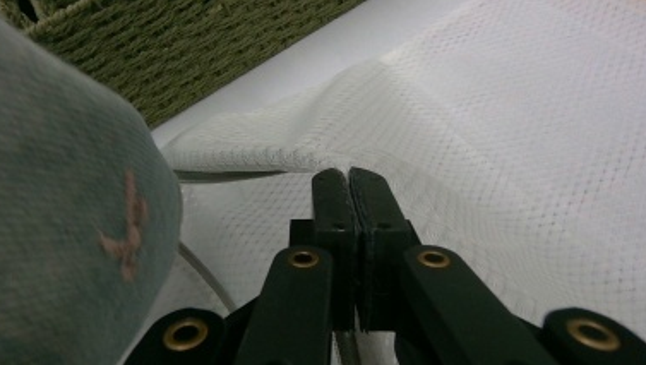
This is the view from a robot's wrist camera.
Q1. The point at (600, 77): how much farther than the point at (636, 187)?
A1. Something like 44 mm.

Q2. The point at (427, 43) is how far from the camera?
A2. About 328 mm from the camera.

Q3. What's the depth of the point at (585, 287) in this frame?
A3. 213 mm from the camera.

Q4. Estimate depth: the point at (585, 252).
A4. Around 222 mm.

